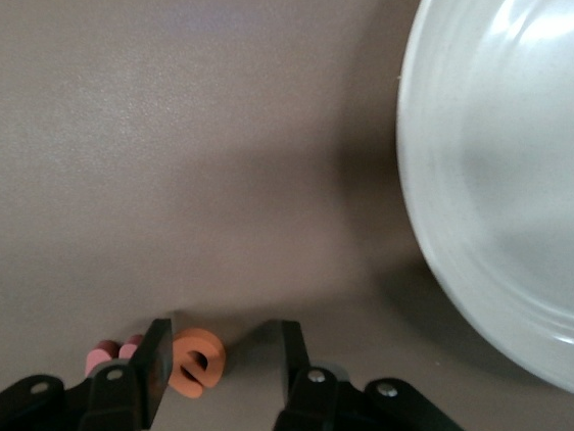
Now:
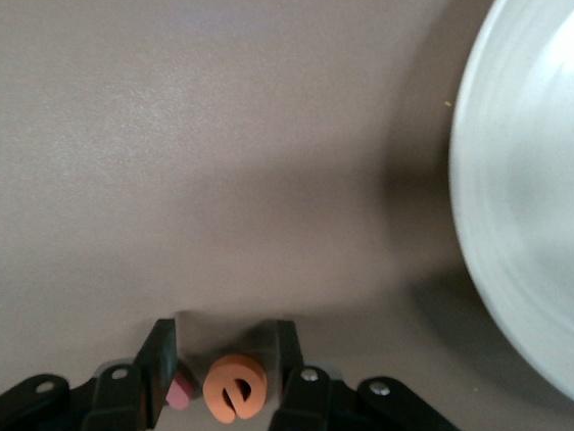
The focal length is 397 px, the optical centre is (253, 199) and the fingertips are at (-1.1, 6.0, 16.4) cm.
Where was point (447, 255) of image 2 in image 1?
[405, 241]
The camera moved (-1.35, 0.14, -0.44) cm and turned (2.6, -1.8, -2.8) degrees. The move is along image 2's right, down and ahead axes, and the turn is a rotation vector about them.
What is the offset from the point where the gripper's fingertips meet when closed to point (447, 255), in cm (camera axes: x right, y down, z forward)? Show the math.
In image 1: (405, 241)
Lens distortion: small
With the camera's turn undone = (405, 241) rotated by (-2.6, 1.8, 2.8) degrees = (418, 268)
Disparity in x = 418 - 447 = -29 px
Pixels from centre = 418 - 253 = 165 px
Depth = (focal length · move right - pixels from centre · move ahead) / disparity = (397 · (-1.35) - 165 · (-0.44)) / (-29) = (-535.95 - (-72.6)) / (-29) = -463.35 / (-29) = 16.0 cm
Right of the camera = (x - centre x) · depth / focal length = (447 - 253) · 16.0 / 397 = 7.8 cm
Down from the camera = (y - centre y) · depth / focal length = (255 - 199) · 16.0 / 397 = 2.3 cm
From the fingertips = (right, down, depth) - fingertips = (7.8, 2.3, 16.0) - (-1.1, 6.0, 16.4) = (8.9, -3.7, -0.4) cm
If I closed now, would that point be between the fingertips? no
